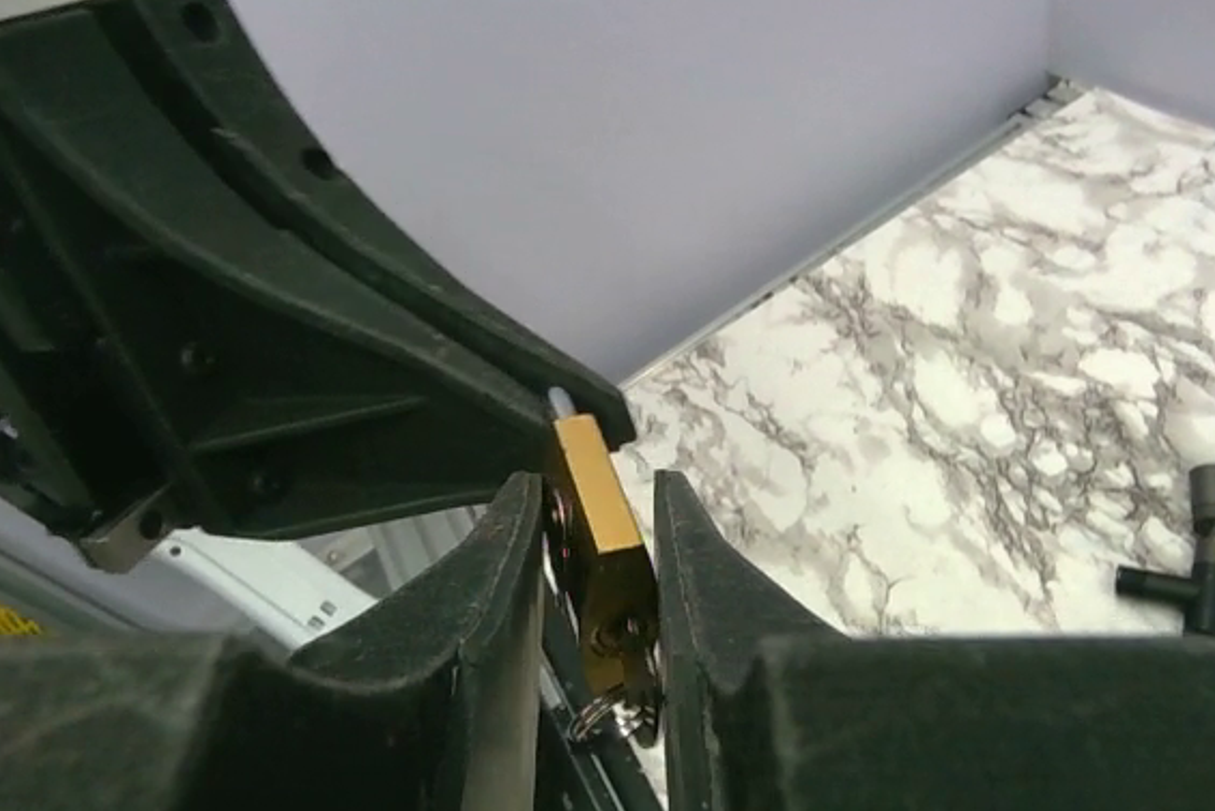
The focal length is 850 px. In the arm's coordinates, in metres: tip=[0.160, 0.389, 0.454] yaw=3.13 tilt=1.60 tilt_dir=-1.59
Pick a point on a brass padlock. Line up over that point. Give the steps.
Brass padlock: pixel (603, 560)
Going straight down, the gripper lands: below the picture
Error right in the picture ≈ 0.007 m
Error up in the picture ≈ -0.025 m (as if seen from straight overhead; perspective puts the point's pixel above the landing spot)
Picture right, in the arm's axes = (cos(yaw), sin(yaw)) = (cos(3.13), sin(3.13)) = (-1.000, 0.012)
Picture up, in the arm's axes = (-sin(yaw), cos(yaw)) = (-0.012, -1.000)
Move = error right × picture right + error up × picture up = 0.007 × (-1.000, 0.012) + (-0.025) × (-0.012, -1.000) = (-0.007, 0.025) m
Goal = tip + move = (0.160, 0.389) + (-0.007, 0.025) = (0.153, 0.414) m
Length of the move = √((-0.007)² + 0.025²) = 0.026 m
Lined up before the move (within 0.02 m)? 0.026 ≥ 0.02, so no
